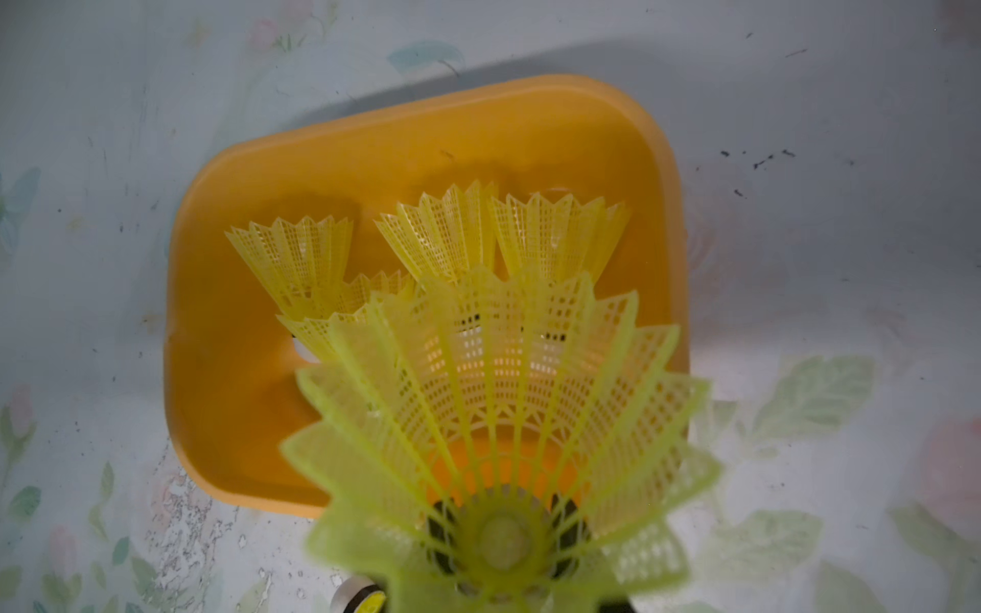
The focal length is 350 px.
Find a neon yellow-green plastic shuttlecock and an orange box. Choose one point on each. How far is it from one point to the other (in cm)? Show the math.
Neon yellow-green plastic shuttlecock: pixel (560, 237), depth ≈ 16.5 cm
Orange box: pixel (550, 135), depth ≈ 15.6 cm
Offset across the image ≈ 4.2 cm
Depth offset = 16.5 - 15.6 = 0.9 cm
Distance = √(offset across the image² + depth offset²) = √(4.2² + 0.9²) = 4.3 cm
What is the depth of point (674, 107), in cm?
18.7
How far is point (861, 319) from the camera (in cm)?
15.8
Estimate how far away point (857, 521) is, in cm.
15.4
